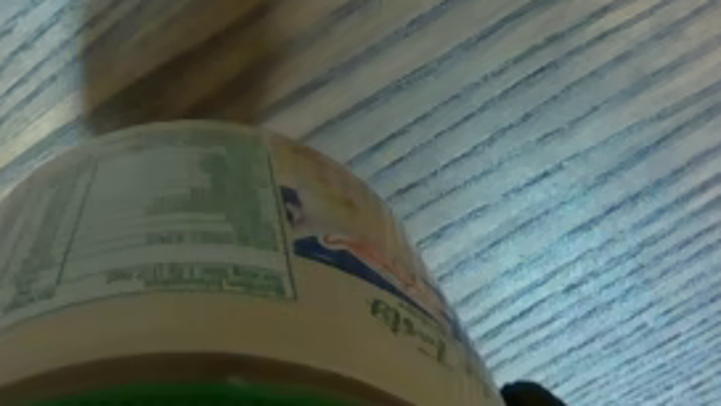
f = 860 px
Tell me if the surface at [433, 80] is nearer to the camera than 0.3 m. Yes
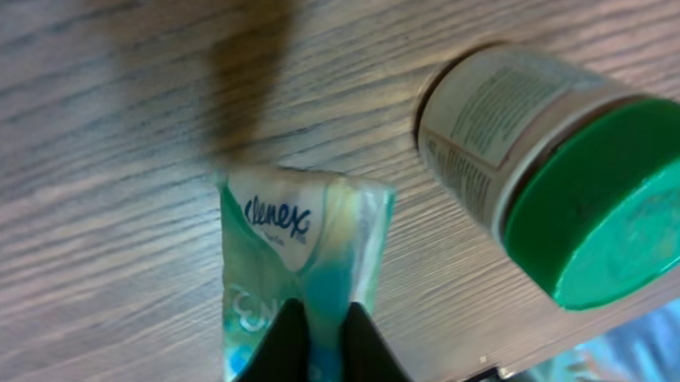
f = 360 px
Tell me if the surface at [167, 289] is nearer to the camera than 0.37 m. Yes
